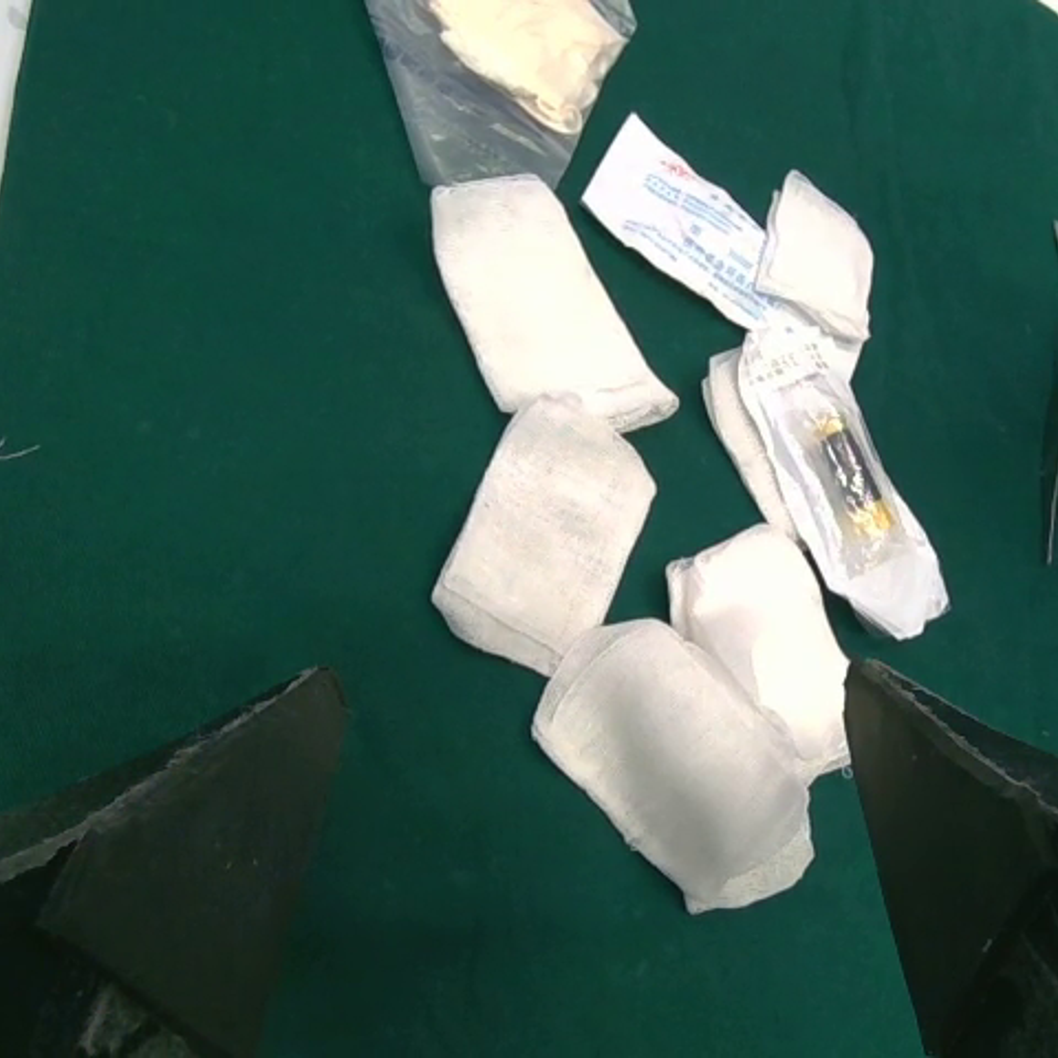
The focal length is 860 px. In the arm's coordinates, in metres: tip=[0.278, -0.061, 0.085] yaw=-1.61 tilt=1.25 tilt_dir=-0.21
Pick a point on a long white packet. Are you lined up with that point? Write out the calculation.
Long white packet: at (873, 552)
Spot straight below the gripper: (463, 734)
Error right in the image ≈ 0.133 m
Error up in the image ≈ 0.068 m
Image right, in the arm's axes = (cos(yaw), sin(yaw)) = (cos(-1.61), sin(-1.61)) = (-0.039, -0.999)
Image up, in the arm's axes = (-sin(yaw), cos(yaw)) = (0.999, -0.039)
Move = error right × image right + error up × image up = 0.133 × (-0.039, -0.999) + 0.068 × (0.999, -0.039) = (0.063, -0.136) m
Target = tip + move = (0.278, -0.061) + (0.063, -0.136) = (0.341, -0.197) m
Length of the move = √(0.063² + (-0.136)²) = 0.150 m
Lined up (within 0.02 m)? 0.150 ≥ 0.02, so no
